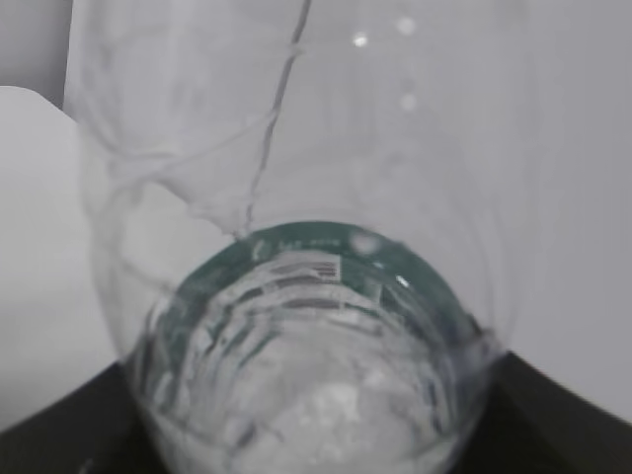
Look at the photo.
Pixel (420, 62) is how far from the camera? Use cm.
roughly 34.8 cm
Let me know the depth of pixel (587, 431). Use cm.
roughly 6.5 cm
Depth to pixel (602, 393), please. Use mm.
roughly 319 mm
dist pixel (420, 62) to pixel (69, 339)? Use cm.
roughly 30.7 cm
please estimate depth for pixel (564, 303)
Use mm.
roughly 325 mm
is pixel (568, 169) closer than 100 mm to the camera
no
